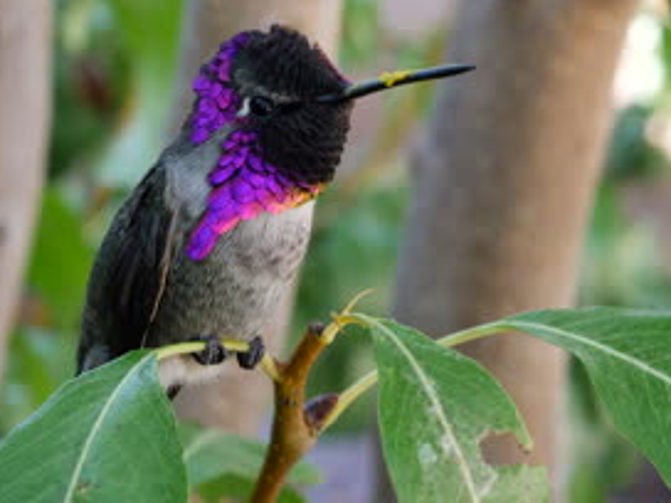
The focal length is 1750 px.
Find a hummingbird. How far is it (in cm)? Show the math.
Pixel: (225, 208)
Edge pixels: (82, 371), (319, 50)
Size in pixels = √((319 − 82)² + (371 − 50)²) = 399 px
True size ≈ 4.4 cm
Depth = focal length × true size ÷ size in pixels = 1750 × 4.4 ÷ 399 = 19.3 cm
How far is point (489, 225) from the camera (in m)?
0.286
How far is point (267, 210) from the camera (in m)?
0.189
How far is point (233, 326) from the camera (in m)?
0.197
